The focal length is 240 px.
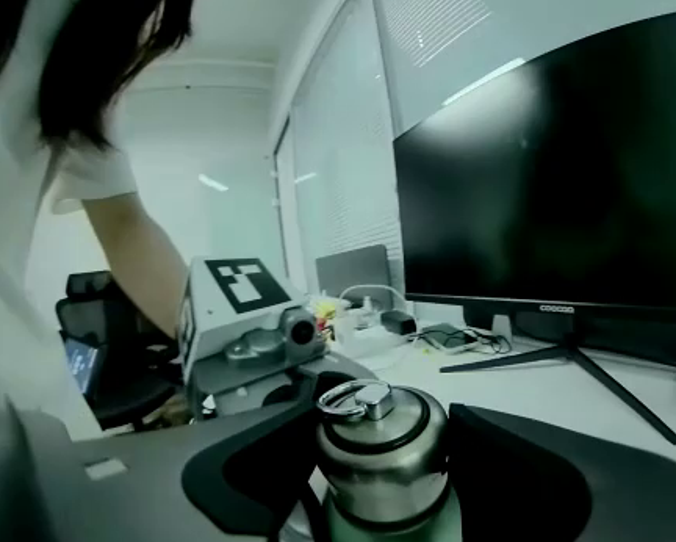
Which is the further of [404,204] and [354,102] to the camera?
[354,102]

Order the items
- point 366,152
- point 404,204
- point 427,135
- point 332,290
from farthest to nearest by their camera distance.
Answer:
1. point 332,290
2. point 366,152
3. point 404,204
4. point 427,135

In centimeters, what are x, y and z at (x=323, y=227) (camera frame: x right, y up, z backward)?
(-8.9, 25.0, -138.2)

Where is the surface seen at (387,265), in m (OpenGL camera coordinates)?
(0.163, 0.020, -0.772)

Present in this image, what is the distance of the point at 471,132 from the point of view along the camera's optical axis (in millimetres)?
307

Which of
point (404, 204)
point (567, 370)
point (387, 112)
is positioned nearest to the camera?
point (567, 370)

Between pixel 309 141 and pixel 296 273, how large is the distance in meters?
1.137

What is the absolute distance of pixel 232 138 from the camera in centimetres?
256.4

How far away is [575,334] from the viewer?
23.9 cm

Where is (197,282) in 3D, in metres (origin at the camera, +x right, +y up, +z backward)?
(-0.087, -0.006, -0.141)

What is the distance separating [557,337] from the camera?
262mm

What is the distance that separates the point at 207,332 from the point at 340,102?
1.261 meters

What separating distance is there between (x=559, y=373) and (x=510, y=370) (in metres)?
0.074

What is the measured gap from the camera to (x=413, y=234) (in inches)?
17.89

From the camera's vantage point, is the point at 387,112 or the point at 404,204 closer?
the point at 404,204

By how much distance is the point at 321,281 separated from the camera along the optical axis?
4.621 feet

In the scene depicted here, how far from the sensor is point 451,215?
1.194 feet

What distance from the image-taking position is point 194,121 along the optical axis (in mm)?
2430

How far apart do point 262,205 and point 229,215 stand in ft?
1.225

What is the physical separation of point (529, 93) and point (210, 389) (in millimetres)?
454

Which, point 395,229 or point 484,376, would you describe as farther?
point 395,229

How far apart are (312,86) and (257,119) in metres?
1.607

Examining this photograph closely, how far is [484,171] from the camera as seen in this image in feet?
0.976
